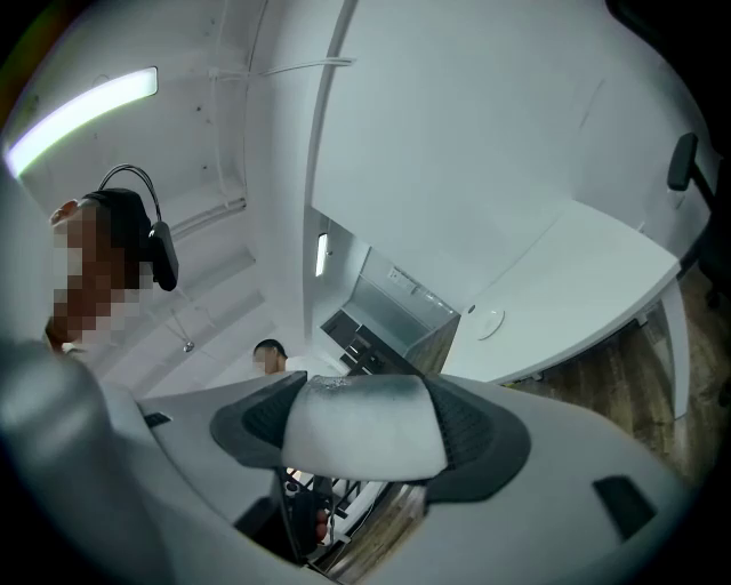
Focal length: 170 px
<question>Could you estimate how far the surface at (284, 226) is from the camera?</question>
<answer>That's 1708 mm.</answer>
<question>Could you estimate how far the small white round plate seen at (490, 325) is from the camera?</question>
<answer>That's 614 mm.</answer>
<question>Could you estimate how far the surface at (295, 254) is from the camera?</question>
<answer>That's 1878 mm.</answer>
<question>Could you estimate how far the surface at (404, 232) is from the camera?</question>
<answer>That's 1019 mm.</answer>
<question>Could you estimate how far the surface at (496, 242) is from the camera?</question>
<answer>That's 724 mm.</answer>
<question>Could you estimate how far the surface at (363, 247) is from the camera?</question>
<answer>That's 3977 mm.</answer>
